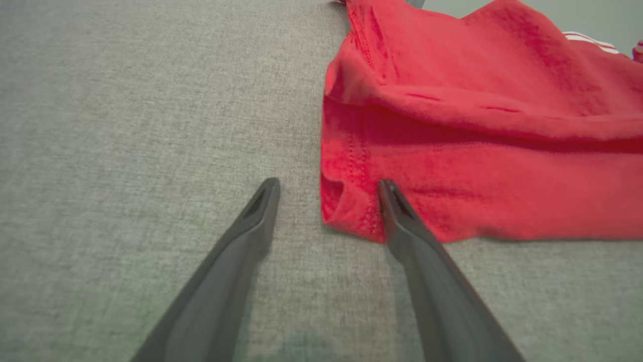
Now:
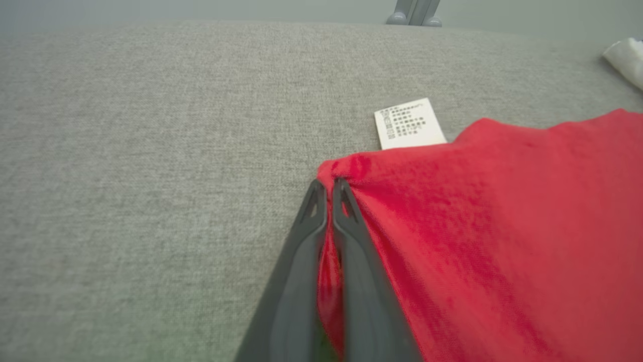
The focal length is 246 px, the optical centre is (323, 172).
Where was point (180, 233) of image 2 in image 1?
[201, 32]
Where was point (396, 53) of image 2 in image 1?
out of view
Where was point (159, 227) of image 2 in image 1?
[190, 29]
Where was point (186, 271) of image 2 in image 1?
[202, 43]
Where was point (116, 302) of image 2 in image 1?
[163, 47]
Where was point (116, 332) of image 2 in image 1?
[161, 55]
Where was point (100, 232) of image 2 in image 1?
[156, 27]
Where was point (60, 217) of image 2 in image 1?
[133, 21]
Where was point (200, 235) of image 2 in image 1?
[211, 34]
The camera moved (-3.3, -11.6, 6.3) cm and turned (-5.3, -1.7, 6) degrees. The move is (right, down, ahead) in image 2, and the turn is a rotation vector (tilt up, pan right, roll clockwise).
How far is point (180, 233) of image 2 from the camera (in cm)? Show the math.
Match in image 1: (201, 32)
Lens distortion: small
Corrected for the turn = (201, 32) rotated by (5.3, 1.7, -6) degrees = (188, 17)
Shift in y = 17 − 233 = -216 px
Pixels from centre = 17 − 172 = -155 px
Depth = (focal length × move down − pixels from centre × move ahead) ÷ shift = (246 × (-11.6) − (-155) × 6.3) ÷ (-216) = (-2853.6 − (-976.5)) ÷ (-216) = -1877.1 ÷ (-216) = 8.7 cm
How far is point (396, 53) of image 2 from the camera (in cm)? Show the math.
Match in image 1: out of view, so can't triangulate
Estimated depth ≈ 15.2 cm
